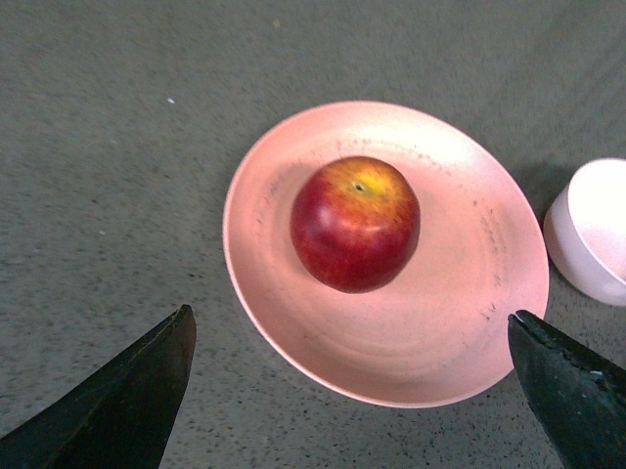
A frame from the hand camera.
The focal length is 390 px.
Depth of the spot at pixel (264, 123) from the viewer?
0.320 m
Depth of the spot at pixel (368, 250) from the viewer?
0.209 m
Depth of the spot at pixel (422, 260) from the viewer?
0.282 m
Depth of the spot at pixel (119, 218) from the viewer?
0.262 m
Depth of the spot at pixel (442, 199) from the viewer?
0.310 m
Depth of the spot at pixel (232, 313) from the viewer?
0.245 m
